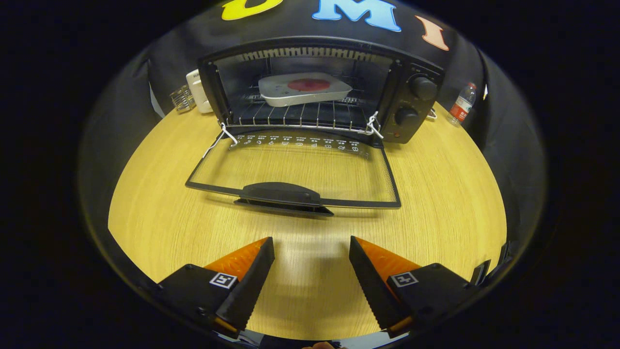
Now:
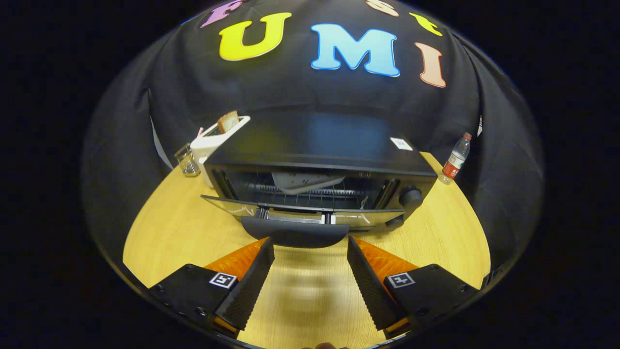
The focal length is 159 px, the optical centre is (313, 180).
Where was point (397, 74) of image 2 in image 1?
[399, 30]
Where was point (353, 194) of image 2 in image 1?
[357, 103]
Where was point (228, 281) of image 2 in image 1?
on the gripper
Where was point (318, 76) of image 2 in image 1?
[319, 24]
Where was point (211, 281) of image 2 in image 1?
on the gripper
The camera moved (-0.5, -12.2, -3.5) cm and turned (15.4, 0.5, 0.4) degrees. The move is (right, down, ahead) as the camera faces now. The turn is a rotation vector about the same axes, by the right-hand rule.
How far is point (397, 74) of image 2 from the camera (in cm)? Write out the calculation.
In image 1: (399, 30)
Lens distortion: too large to triangulate
Depth by eye ≈ 45.0 cm
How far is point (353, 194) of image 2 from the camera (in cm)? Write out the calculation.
In image 1: (357, 103)
Lens distortion: too large to triangulate
Depth by eye ≈ 34.1 cm
